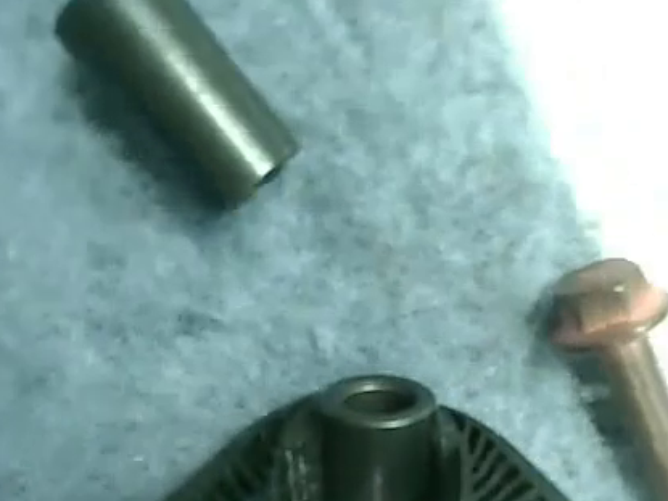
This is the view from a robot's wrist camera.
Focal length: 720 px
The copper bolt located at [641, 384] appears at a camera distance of 11.9 centimeters.
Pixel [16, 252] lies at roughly 12.2 centimeters from the camera.
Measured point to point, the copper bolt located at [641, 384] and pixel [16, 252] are 10.5 centimeters apart.
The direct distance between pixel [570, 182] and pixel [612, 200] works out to 0.8 centimeters.
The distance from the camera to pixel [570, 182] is 12.4 centimeters.
